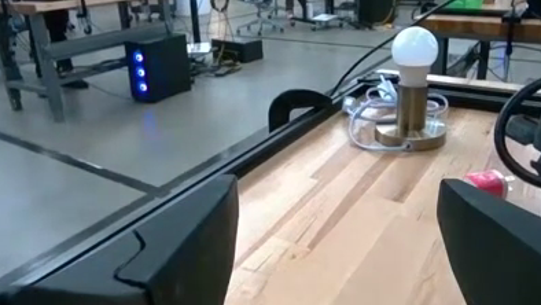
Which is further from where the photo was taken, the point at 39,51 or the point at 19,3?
the point at 39,51

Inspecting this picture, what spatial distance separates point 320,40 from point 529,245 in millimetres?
4959

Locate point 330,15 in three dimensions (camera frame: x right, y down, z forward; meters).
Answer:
(0.655, -1.493, 4.756)

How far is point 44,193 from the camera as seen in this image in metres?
2.12

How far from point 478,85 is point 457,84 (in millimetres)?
35

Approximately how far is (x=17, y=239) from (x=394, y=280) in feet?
5.93

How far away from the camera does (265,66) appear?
403.7 centimetres

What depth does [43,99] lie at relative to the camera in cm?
346.3

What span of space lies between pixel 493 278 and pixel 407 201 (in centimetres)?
39.3

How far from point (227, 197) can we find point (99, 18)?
411.3 centimetres

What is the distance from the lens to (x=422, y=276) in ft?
1.17

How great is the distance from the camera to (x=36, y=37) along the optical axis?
2.78 m

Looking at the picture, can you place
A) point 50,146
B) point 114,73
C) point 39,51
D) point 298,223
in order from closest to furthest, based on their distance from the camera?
point 298,223 → point 50,146 → point 39,51 → point 114,73

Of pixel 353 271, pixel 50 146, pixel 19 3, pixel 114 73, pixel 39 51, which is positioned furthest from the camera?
pixel 114 73

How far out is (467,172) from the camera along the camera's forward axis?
0.51m

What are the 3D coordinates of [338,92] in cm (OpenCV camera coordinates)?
(11.6, -10.2, 74.8)

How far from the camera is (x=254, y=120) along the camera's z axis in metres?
2.82

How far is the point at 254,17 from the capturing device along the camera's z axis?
192.24 inches

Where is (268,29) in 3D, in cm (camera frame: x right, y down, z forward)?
(-2.0, -154.7, 553.4)

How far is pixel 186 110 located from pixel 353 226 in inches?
107.72

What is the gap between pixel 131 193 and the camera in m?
2.08

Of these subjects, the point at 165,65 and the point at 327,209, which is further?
the point at 165,65

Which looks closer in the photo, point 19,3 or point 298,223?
point 298,223
